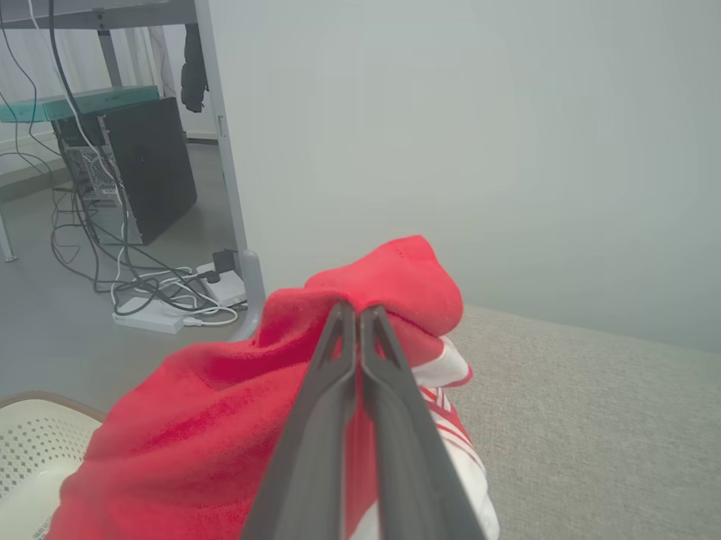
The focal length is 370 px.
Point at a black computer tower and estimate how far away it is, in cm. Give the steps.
Pixel: (134, 130)
Edges: (114, 109), (144, 244)
Apparent size = sqrt((144 - 114)^2 + (244 - 109)^2) = 138 px
Physical size: about 43.0 cm
Distance from the camera = focal length * physical size / apparent size = 370 * 43.0 / 138 = 115.3 cm
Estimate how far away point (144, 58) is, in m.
2.642
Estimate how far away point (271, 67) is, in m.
0.582
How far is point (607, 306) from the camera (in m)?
0.599
